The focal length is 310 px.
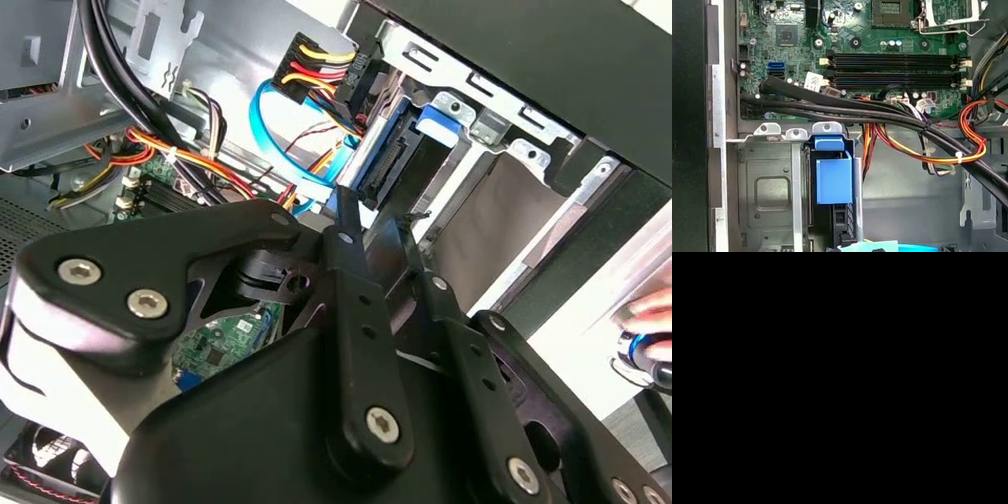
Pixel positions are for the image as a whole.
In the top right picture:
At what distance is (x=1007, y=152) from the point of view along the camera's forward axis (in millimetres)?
283

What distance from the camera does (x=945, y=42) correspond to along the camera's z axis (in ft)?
1.127

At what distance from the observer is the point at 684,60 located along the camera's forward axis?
15.9cm

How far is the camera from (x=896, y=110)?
0.905 feet

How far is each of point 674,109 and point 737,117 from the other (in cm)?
16.2

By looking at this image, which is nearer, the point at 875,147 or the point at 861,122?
the point at 861,122

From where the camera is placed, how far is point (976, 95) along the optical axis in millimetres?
330

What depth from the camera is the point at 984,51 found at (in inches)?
14.04

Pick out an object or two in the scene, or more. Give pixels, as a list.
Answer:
- light blue data cable [890, 249]

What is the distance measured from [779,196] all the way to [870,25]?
20.6cm

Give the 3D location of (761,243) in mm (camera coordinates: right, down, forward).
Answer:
(-83, 124, 323)

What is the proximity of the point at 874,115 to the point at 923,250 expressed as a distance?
0.387 feet

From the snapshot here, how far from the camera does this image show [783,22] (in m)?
0.323

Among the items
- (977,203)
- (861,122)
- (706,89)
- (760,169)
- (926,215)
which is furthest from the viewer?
(926,215)

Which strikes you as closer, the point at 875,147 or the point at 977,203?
the point at 977,203

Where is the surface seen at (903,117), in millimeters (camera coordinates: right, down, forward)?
(55, -8, 269)

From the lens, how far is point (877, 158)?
0.347m

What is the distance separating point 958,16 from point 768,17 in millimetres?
203
